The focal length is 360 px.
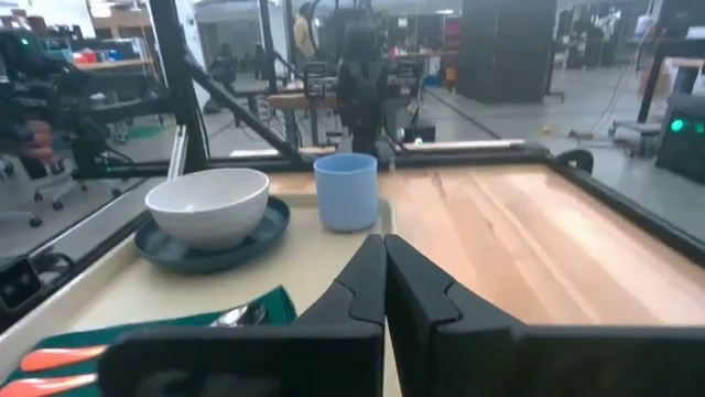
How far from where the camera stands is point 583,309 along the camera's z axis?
0.33 m

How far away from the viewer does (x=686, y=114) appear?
290.4cm

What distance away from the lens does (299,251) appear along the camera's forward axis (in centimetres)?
45.3

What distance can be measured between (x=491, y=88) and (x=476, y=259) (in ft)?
18.01

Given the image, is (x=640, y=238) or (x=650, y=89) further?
(x=650, y=89)

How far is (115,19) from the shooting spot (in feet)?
14.12

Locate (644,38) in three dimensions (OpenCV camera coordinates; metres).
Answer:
(3.053, -1.649, 3.644)

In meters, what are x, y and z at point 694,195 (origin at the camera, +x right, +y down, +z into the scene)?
(2.483, -0.012, 2.538)

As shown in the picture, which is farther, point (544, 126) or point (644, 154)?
point (544, 126)

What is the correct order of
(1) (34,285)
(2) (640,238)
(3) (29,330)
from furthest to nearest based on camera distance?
1. (2) (640,238)
2. (1) (34,285)
3. (3) (29,330)

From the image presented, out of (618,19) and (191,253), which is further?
(618,19)

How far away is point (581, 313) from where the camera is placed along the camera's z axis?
1.072ft

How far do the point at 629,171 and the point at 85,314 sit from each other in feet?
12.45

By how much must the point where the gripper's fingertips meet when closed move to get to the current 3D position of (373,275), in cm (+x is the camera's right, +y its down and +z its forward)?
(-0.5, -0.2, -3.1)

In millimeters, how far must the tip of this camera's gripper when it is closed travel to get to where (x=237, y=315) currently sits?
252

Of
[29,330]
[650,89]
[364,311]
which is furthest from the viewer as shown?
[650,89]

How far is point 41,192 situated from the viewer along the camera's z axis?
3211mm

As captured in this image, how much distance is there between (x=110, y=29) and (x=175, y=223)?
17.184 feet

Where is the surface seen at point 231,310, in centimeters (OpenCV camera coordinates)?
(-11.0, 10.5, 32.9)

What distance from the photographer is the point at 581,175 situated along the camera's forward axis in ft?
2.03

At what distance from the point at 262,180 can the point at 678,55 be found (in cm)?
446.3

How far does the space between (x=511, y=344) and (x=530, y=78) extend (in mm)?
6021

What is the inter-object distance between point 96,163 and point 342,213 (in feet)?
2.10

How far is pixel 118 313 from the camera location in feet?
1.17

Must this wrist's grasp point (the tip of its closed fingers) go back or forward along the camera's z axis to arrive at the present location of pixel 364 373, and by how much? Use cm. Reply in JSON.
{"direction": "back", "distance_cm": 7.5}

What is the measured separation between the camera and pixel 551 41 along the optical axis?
16.179 feet

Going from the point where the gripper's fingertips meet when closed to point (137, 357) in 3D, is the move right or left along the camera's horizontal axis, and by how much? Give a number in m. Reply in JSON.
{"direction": "left", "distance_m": 0.031}
